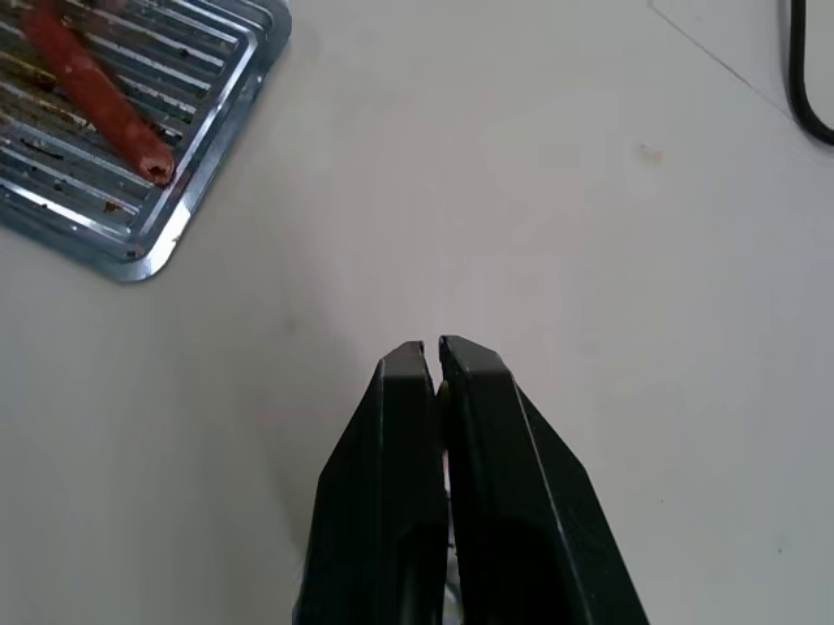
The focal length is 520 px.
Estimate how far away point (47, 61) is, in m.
0.22
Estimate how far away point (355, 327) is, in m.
0.22
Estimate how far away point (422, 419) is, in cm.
6.8
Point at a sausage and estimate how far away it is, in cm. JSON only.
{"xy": [76, 70], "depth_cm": 21.8}
